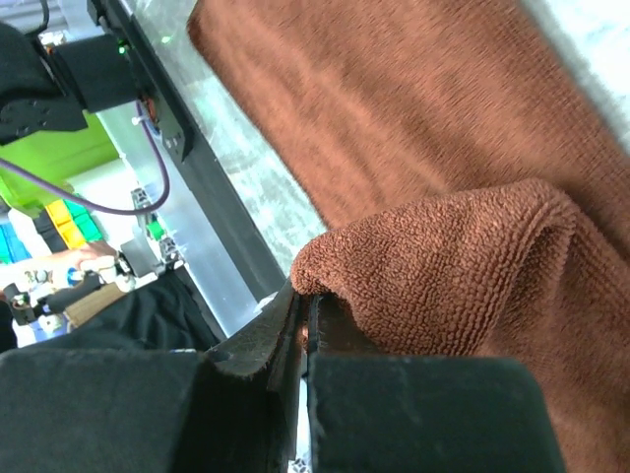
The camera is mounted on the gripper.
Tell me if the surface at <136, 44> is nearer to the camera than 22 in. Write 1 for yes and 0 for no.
1
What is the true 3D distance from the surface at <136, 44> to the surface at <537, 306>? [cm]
38.5 cm
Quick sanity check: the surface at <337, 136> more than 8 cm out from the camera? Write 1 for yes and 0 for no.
1
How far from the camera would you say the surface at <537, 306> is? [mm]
109 mm
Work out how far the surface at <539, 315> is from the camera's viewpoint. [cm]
11.1 cm
